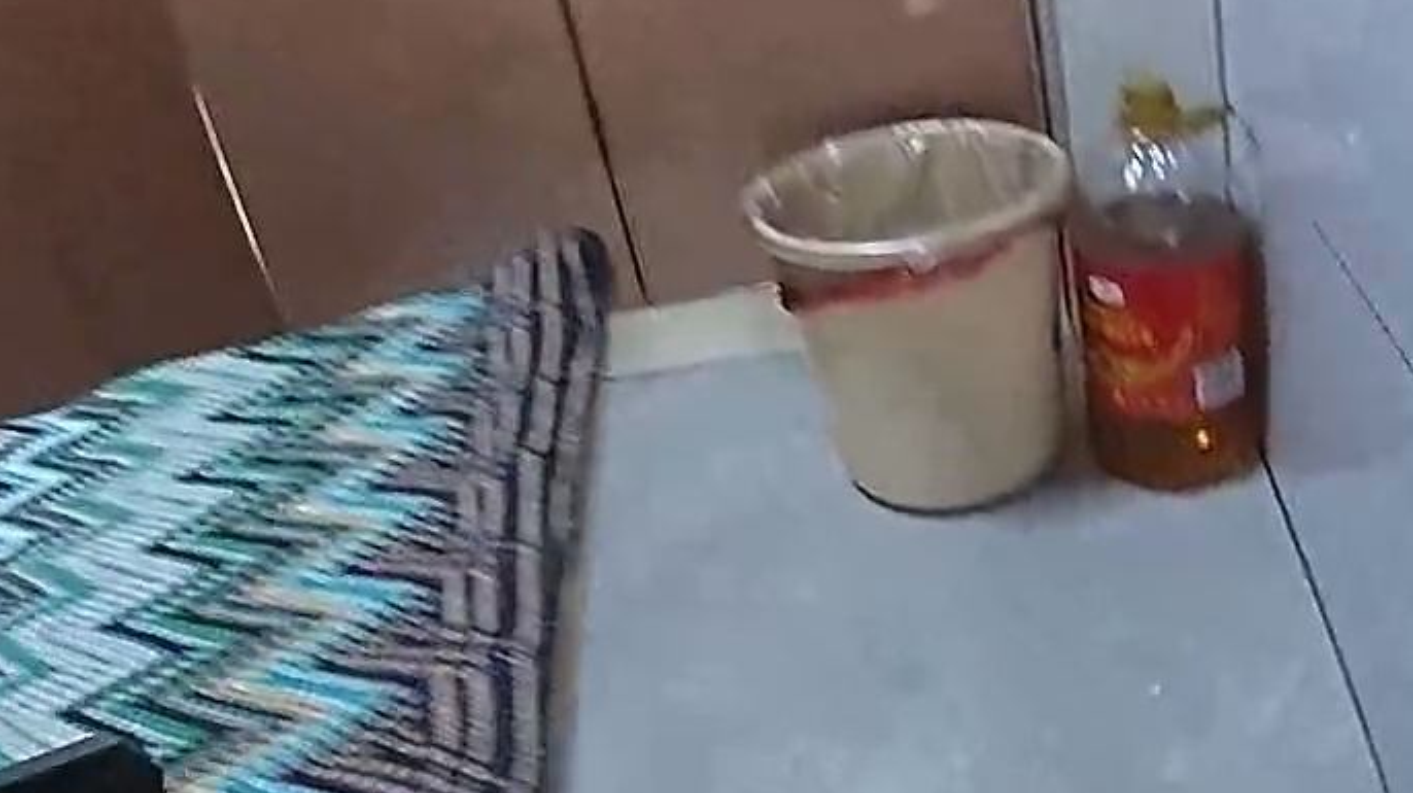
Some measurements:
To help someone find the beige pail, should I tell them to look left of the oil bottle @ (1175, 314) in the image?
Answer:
yes
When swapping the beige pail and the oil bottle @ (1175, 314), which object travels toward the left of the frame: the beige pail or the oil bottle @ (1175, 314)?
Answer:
the oil bottle
